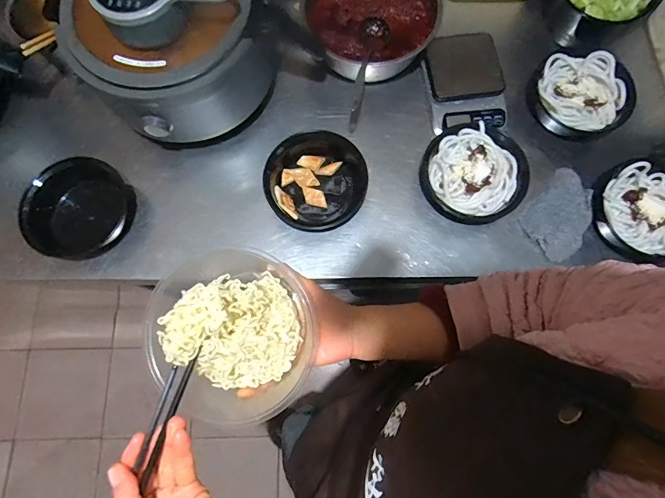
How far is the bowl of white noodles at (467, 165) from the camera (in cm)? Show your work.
Endpoints: (418, 172), (529, 172)
Actual size ~ 18.6 cm
Size in the image = 529 - 418 = 111 px
Focal length ~ 390 px
Depth = focal length * actual size / size in the image = 390 * 18.6 / 111 = 65.4 cm
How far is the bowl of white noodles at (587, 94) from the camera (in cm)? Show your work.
Endpoints: (525, 94), (636, 94)
Actual size ~ 19.8 cm
Size in the image = 636 - 525 = 111 px
Depth = focal length * actual size / size in the image = 390 * 19.8 / 111 = 69.6 cm
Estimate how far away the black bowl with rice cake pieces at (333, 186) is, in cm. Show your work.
Endpoints: (262, 180), (368, 180)
Actual size ~ 18.0 cm
Size in the image = 368 - 262 = 106 px
Depth = focal length * actual size / size in the image = 390 * 18.0 / 106 = 66.2 cm
